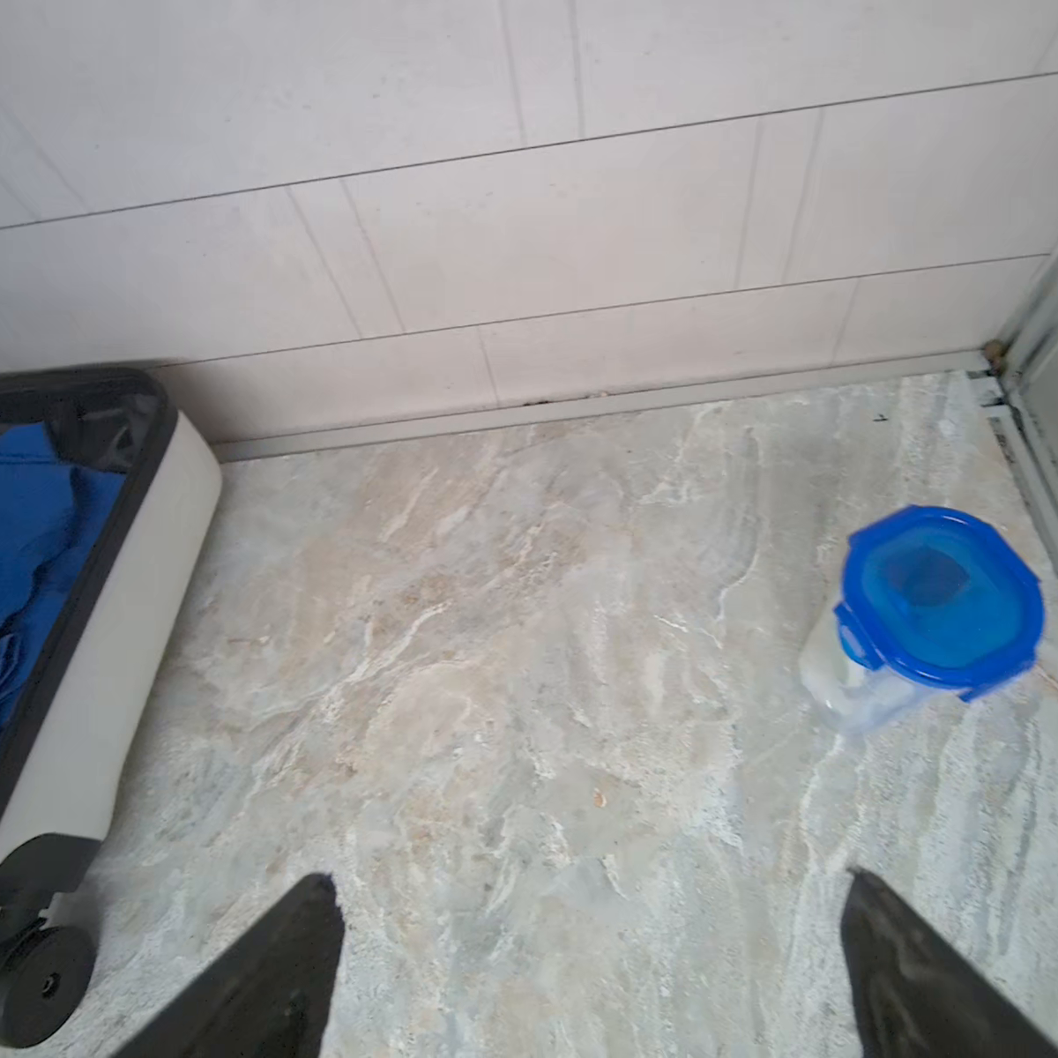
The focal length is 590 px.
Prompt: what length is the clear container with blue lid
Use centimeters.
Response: About 13.8cm.

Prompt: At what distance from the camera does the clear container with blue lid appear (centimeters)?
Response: About 28.7cm.

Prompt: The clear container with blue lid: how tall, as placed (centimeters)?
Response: About 14.8cm.

